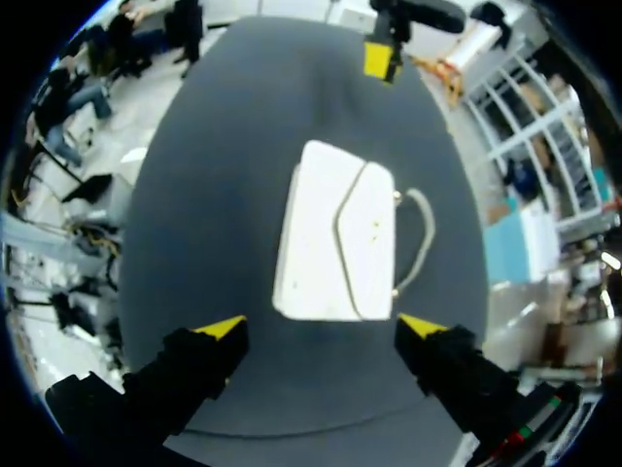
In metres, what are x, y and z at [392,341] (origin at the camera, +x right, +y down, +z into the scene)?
(0.106, 0.146, 0.272)

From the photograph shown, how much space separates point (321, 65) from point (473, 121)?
3368mm

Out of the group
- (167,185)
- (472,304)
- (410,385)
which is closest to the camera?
(167,185)

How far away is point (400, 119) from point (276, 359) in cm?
51.2

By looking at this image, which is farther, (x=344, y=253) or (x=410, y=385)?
(x=410, y=385)

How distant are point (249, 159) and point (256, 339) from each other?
24.3 cm

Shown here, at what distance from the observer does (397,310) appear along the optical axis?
283mm

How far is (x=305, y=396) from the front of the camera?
0.729 feet

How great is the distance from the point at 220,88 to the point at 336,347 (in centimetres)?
48.9

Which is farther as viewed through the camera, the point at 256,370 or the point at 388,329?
the point at 388,329

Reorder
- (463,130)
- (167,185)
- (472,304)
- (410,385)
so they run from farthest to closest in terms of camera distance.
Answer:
(463,130), (472,304), (410,385), (167,185)

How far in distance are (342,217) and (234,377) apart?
236 mm

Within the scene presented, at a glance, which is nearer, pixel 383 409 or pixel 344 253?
pixel 344 253

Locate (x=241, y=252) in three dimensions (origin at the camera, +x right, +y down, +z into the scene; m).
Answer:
(-0.098, 0.012, 0.241)

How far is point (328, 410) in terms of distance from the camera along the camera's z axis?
8.85 inches

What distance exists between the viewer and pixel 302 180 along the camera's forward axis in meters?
0.218

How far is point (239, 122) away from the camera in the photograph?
0.907 ft

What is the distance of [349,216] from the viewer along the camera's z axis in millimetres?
220

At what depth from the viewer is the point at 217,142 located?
26.0cm

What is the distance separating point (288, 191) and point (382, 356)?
27.4 cm

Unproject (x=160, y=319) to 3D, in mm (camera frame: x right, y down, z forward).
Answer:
(-204, 98, 192)

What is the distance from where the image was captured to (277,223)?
0.261m

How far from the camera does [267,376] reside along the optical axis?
0.217 meters
